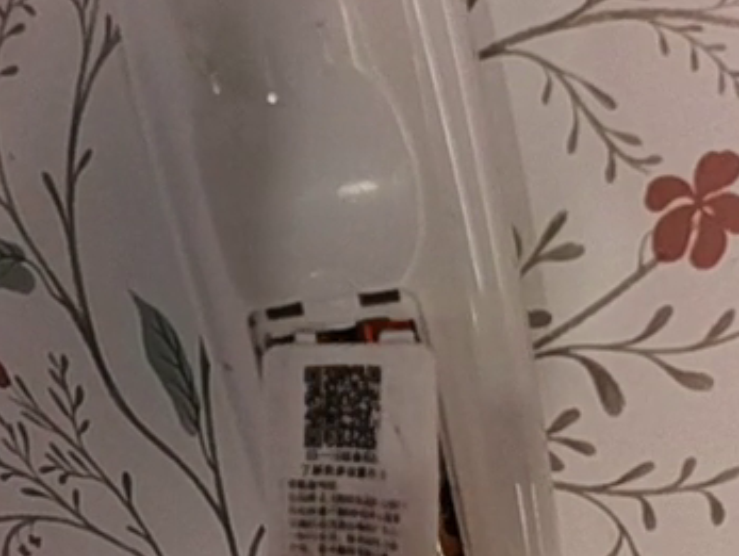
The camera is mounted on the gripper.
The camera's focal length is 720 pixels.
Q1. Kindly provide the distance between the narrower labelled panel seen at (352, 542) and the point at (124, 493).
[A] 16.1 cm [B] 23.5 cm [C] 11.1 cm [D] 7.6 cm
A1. D

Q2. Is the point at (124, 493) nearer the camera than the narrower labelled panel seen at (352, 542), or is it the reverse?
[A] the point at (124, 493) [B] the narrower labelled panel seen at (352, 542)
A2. B

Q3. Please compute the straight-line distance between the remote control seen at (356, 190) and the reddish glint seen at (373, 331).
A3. 1.9 cm

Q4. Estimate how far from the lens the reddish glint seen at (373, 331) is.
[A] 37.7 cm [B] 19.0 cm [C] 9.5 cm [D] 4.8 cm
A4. C

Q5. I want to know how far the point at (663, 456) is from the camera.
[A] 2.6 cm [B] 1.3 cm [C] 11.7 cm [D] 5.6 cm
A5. C

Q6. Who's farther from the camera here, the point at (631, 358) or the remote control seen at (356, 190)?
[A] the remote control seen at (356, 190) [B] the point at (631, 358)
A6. B

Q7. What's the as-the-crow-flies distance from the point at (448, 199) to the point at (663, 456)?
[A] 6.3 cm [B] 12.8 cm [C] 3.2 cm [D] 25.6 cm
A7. A

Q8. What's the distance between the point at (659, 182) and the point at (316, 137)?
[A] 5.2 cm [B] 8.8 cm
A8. A

